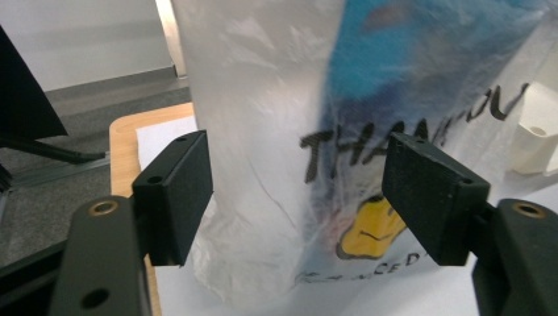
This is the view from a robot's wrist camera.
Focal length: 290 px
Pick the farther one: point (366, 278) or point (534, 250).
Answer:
point (366, 278)
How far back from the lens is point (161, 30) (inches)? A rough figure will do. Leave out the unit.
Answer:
60
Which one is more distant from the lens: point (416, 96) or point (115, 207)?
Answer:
point (416, 96)
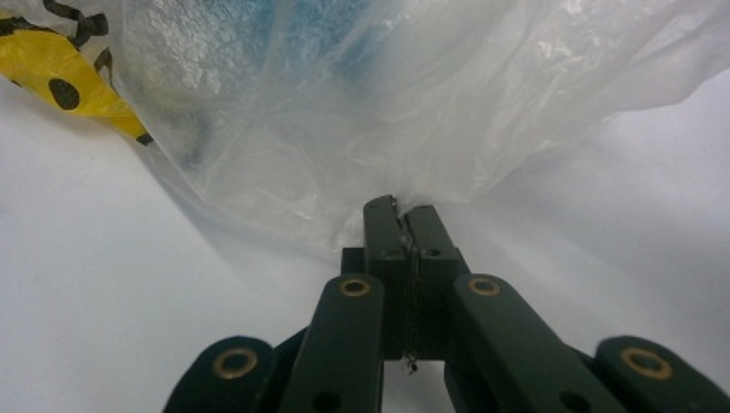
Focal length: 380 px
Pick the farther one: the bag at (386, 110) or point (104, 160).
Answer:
point (104, 160)
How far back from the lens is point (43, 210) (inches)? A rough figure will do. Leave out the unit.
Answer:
5
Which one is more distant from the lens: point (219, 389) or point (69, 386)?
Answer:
point (69, 386)
